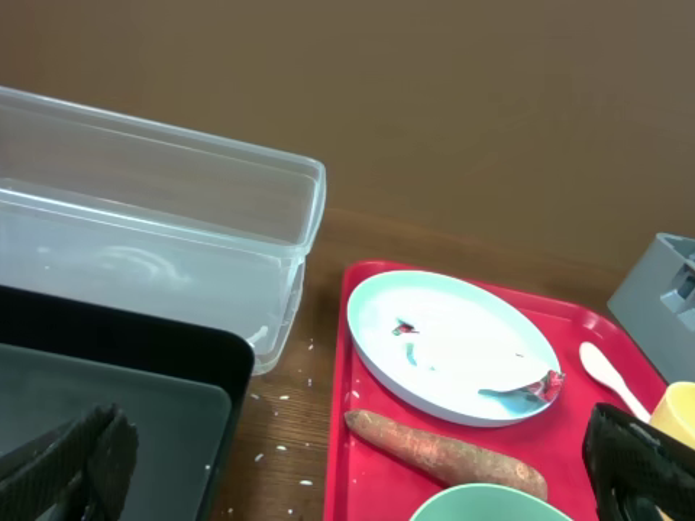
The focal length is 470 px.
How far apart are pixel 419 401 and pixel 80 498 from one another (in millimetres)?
277

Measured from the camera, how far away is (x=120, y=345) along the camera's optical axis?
308mm

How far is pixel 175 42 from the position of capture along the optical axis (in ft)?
1.752

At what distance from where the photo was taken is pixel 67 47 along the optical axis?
539 millimetres

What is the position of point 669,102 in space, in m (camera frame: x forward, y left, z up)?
(0.548, -0.387, 0.190)

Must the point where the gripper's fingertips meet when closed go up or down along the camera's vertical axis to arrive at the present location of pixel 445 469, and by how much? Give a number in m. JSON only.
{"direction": "down", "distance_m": 0.093}

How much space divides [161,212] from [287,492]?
1.010ft

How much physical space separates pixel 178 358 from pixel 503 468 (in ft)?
0.701

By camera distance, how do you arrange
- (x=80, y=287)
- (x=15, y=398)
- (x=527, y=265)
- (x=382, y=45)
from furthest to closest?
(x=527, y=265), (x=382, y=45), (x=80, y=287), (x=15, y=398)

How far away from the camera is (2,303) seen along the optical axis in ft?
0.973

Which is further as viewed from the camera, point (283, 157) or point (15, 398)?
point (283, 157)

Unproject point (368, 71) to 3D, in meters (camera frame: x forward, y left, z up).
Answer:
(0.543, -0.025, 0.219)

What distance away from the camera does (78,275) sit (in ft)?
1.239

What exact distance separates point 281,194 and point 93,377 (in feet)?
0.734

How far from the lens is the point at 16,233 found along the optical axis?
36.8 centimetres

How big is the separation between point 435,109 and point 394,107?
0.049m

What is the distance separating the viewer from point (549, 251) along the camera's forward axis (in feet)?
2.143

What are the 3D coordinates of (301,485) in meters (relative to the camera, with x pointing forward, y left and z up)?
(0.274, 0.026, -0.132)

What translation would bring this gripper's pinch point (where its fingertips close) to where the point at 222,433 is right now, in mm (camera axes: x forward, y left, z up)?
(194, 78, -72)

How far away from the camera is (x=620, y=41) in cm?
51.8

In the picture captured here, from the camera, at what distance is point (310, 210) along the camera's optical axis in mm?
367

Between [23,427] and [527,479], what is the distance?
288mm

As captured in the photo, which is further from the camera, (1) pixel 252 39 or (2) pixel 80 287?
(1) pixel 252 39

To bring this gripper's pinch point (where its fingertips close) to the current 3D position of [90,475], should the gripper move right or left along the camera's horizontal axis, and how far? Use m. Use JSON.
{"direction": "left", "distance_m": 0.046}

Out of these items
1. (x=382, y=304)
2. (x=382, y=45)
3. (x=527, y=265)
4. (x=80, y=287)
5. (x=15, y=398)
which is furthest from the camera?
(x=527, y=265)

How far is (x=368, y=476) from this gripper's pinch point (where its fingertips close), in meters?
0.213

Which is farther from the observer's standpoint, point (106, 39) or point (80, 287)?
point (106, 39)
